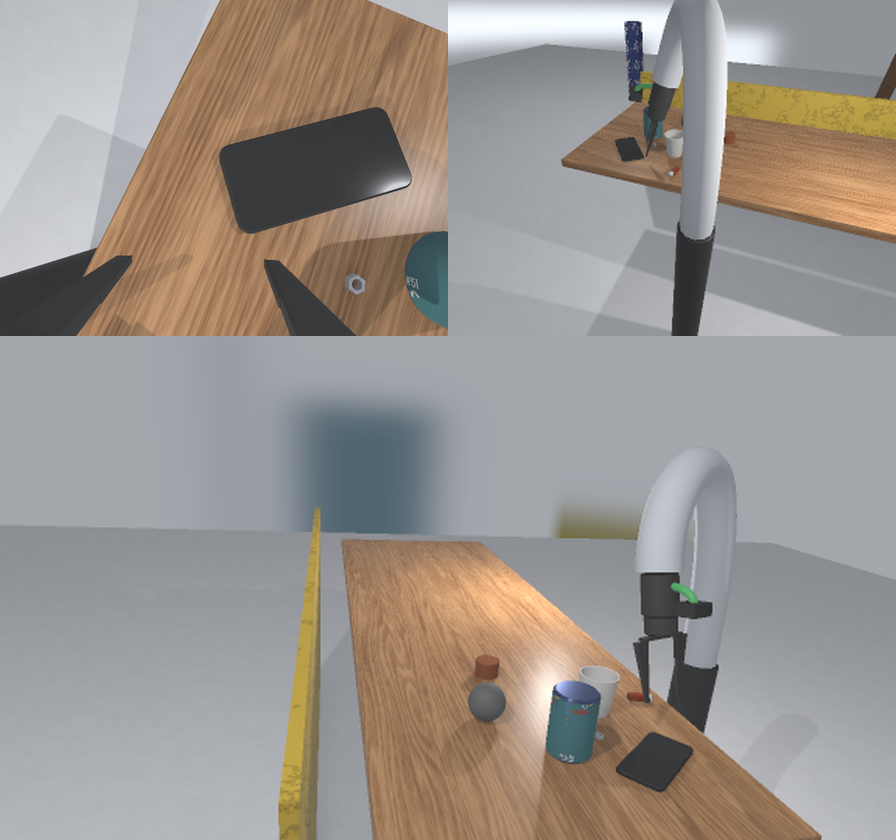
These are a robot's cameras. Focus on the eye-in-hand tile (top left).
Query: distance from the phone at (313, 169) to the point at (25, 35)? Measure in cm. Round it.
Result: Approximately 109 centimeters.
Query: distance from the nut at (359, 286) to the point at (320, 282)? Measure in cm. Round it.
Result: Approximately 3 centimeters.
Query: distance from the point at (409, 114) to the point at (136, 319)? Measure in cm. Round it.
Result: Approximately 29 centimeters.
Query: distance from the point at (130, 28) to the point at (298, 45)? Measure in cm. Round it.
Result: Approximately 85 centimeters.
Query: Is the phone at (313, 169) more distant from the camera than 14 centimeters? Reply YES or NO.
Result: YES.
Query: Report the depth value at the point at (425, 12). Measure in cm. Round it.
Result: The camera is 99 centimeters from the point at (425, 12).
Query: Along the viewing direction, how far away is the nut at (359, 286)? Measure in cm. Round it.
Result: Looks like 21 centimeters.
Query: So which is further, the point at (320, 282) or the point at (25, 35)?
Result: It's the point at (25, 35).
